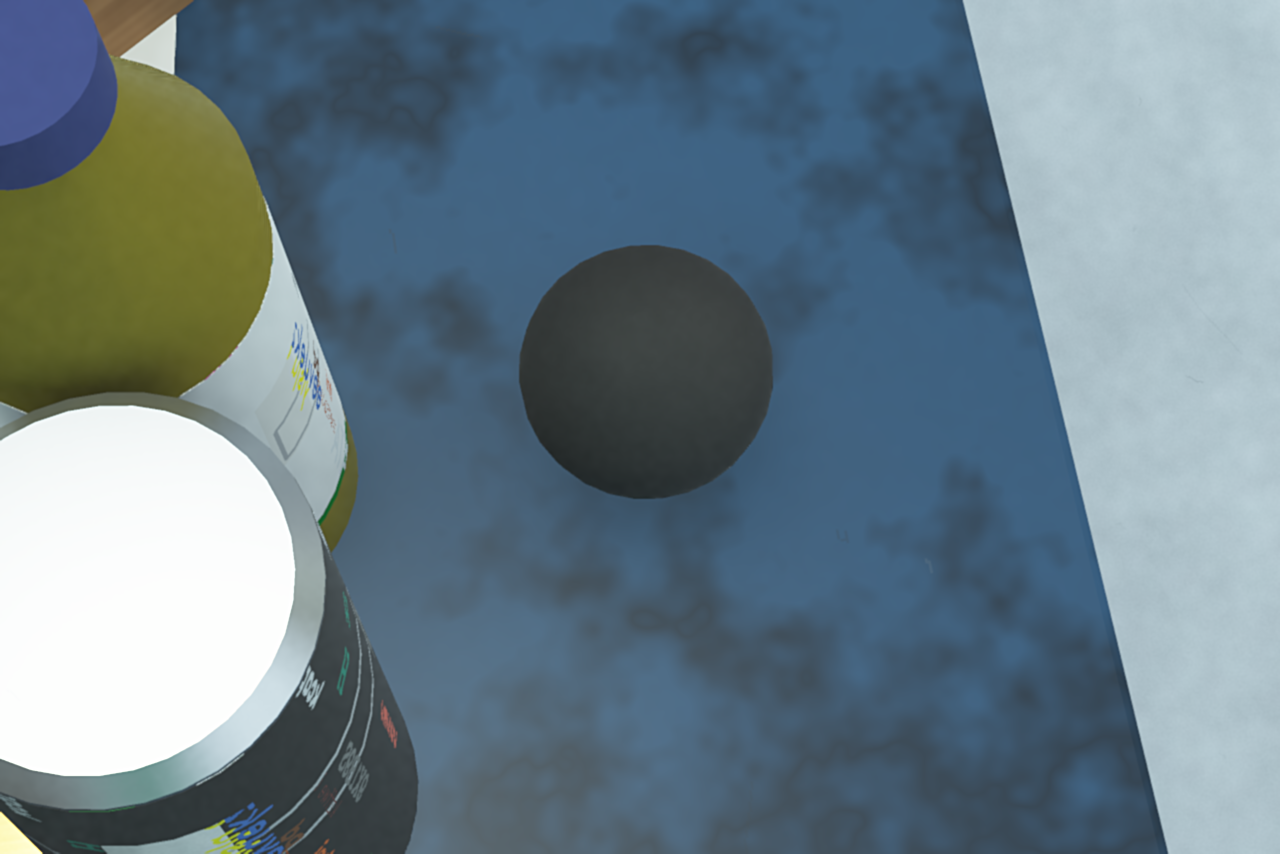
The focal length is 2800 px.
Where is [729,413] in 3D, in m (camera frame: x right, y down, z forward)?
(0.016, -0.002, 0.514)

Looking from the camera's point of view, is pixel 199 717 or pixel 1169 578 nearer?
pixel 199 717

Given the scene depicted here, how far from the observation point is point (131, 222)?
421mm

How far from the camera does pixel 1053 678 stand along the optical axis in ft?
1.74

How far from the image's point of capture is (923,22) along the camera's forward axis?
0.58m

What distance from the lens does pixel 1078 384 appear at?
4.275ft

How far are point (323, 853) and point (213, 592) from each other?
0.07 metres

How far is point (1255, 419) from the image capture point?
1.29 m

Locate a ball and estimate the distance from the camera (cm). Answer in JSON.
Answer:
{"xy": [646, 371], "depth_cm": 50.7}

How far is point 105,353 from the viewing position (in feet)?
1.42

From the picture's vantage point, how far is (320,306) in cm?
56.7

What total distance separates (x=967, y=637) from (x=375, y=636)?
11.3cm

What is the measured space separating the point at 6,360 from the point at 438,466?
0.13 meters

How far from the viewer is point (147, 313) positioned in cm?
43.1

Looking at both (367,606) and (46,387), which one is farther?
(367,606)

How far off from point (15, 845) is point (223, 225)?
0.15 m

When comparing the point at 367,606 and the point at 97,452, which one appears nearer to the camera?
the point at 97,452

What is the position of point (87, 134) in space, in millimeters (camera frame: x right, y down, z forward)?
(-80, -42, 404)
